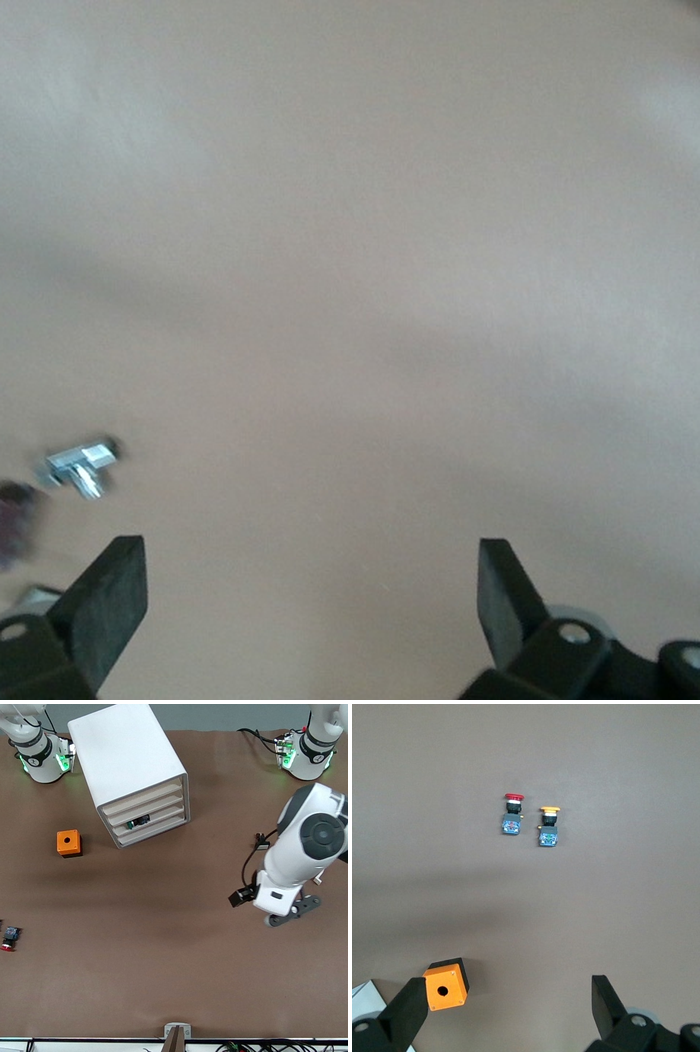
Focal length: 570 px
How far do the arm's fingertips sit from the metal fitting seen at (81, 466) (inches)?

approximately 12.4 in

